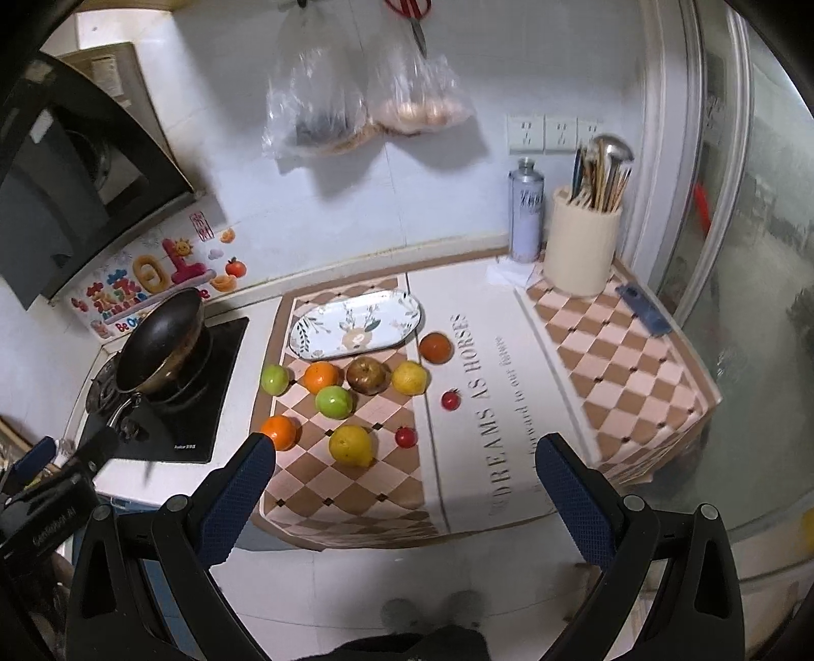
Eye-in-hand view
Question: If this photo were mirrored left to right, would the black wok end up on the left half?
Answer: no

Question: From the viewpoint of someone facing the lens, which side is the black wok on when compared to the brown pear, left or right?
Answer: right

